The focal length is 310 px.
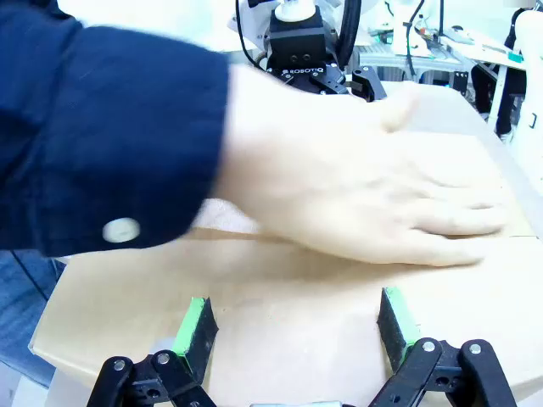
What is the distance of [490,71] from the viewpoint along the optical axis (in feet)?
4.428

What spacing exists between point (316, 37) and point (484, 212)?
0.205m

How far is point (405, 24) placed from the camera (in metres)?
1.266

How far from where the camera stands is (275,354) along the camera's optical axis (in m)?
0.126

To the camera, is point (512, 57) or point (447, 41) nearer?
point (512, 57)

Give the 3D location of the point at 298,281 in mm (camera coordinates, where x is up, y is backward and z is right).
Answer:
(-38, -156, 14)

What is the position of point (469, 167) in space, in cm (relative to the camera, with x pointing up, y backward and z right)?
(3.6, -23.2, 17.5)

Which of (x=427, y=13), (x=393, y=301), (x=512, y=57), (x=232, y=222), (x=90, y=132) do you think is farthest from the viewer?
(x=427, y=13)

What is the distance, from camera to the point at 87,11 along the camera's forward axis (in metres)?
1.075

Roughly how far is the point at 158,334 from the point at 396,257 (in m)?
0.130

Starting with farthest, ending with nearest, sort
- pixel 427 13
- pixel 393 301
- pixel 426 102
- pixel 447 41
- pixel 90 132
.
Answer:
pixel 427 13 > pixel 447 41 > pixel 426 102 > pixel 393 301 > pixel 90 132

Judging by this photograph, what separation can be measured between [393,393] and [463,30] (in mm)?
2590

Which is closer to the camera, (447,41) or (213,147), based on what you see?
(213,147)

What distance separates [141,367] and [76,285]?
0.344ft

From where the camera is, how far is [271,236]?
195mm

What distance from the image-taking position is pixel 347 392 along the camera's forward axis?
0.110m

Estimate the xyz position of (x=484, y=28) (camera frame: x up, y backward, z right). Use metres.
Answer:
(1.827, -2.204, 2.159)

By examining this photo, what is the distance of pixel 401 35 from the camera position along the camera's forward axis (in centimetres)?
132.1

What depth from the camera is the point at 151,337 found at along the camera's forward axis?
0.443 ft

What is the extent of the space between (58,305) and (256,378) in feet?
0.424

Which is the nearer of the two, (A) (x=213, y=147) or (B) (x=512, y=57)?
(A) (x=213, y=147)

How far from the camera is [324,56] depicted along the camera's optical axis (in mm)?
268
